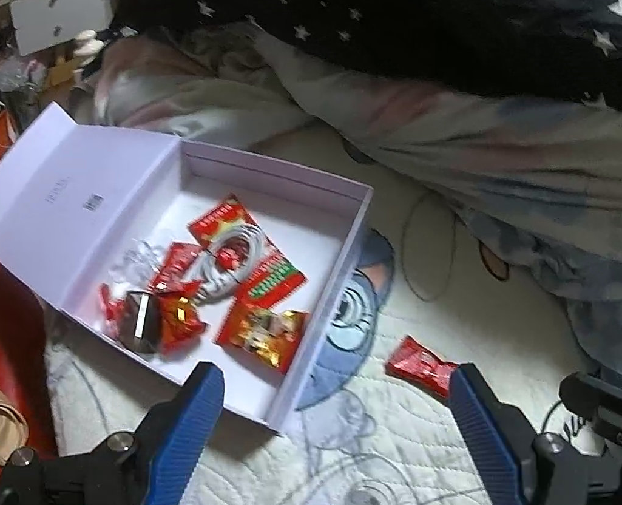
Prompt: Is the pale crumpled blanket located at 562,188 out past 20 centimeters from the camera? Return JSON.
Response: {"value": true}

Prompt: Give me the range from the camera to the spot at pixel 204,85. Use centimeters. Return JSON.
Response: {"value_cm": 40.0}

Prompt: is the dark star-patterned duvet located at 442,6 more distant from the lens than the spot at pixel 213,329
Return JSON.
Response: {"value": false}

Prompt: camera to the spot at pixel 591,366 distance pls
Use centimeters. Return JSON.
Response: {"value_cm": 26.6}

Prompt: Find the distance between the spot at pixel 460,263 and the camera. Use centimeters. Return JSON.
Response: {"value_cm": 35.0}

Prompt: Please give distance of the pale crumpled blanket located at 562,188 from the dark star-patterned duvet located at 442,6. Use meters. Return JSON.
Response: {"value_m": 0.180}

